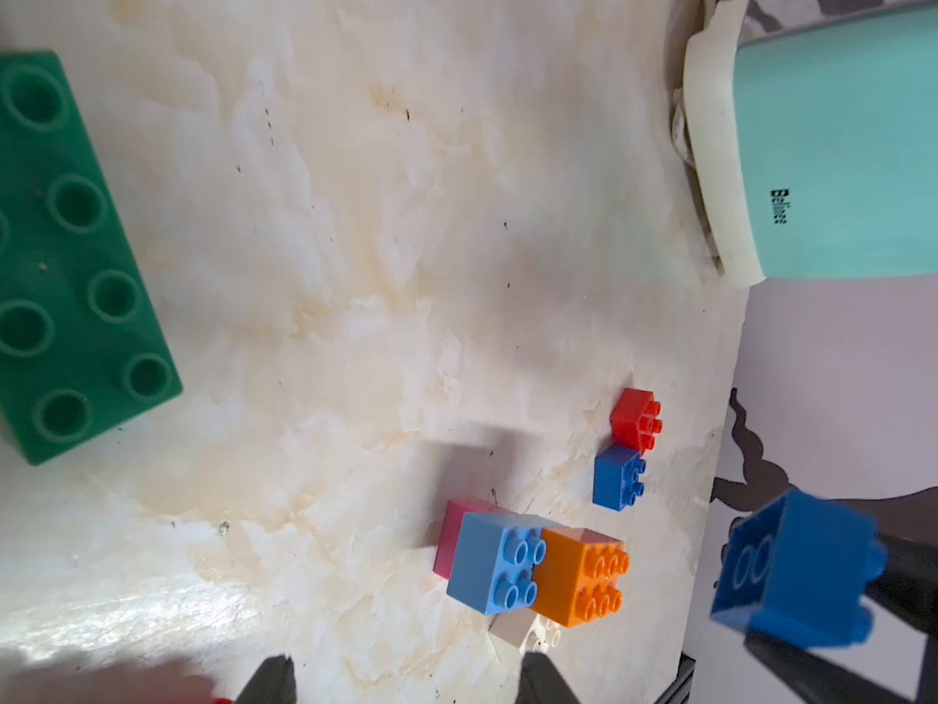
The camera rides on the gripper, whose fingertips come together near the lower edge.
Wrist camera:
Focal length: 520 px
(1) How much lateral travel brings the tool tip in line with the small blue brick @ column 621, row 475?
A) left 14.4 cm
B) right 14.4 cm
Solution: B) right 14.4 cm
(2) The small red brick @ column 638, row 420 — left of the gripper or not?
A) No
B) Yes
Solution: A) No
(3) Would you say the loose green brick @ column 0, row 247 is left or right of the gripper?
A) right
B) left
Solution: B) left
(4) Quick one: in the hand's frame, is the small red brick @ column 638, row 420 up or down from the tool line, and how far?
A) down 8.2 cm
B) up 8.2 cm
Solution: A) down 8.2 cm
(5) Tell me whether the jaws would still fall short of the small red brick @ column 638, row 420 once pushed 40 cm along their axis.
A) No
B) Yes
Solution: A) No
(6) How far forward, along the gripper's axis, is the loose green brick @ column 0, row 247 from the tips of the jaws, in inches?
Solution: 0.9 in
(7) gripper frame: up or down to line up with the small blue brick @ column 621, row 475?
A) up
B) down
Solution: B) down
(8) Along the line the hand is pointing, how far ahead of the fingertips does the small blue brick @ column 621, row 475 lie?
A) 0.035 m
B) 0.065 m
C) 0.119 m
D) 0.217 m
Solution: D) 0.217 m
